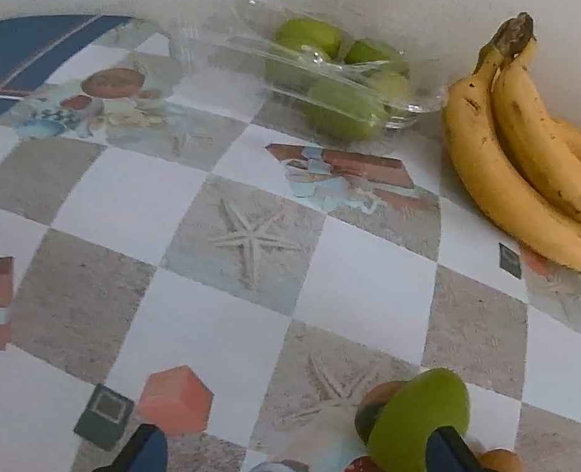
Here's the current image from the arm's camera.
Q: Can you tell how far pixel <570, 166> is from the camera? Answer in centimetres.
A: 19.7
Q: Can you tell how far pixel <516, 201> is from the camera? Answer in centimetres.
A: 21.4
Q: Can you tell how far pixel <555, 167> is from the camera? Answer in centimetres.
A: 19.9
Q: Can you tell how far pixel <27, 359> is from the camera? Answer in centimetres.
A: 13.5
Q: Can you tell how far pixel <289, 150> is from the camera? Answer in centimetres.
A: 23.2
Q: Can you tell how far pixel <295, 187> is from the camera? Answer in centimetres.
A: 21.2
